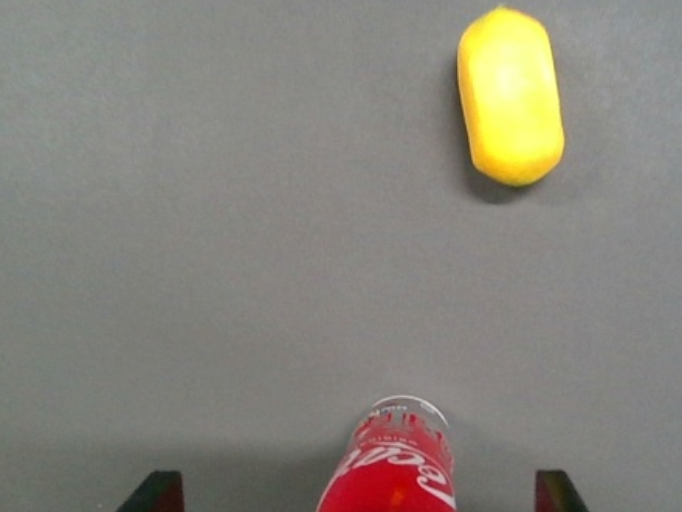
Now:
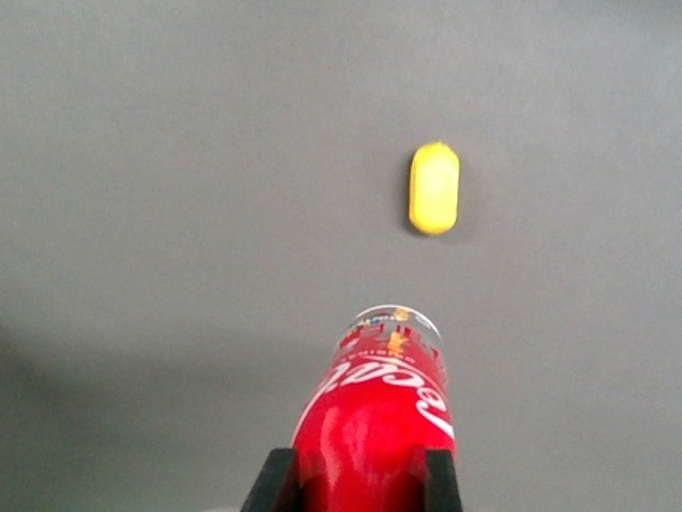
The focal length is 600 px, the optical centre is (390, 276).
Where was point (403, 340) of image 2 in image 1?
moved
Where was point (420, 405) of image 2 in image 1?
moved
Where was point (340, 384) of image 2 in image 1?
moved
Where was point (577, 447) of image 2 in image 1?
out of view
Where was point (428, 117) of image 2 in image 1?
out of view
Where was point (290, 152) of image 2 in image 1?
[238, 94]
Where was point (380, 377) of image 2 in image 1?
moved
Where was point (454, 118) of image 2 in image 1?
out of view
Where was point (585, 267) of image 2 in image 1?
out of view
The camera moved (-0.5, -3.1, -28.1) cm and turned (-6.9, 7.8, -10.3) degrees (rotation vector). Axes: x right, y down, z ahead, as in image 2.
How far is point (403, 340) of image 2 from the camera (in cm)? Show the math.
In image 1: it moved, so can't triangulate
Depth by eye ≈ 21.5 cm
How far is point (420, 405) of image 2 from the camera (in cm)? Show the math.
In image 1: it moved, so can't triangulate
Depth by eye ≈ 16.7 cm
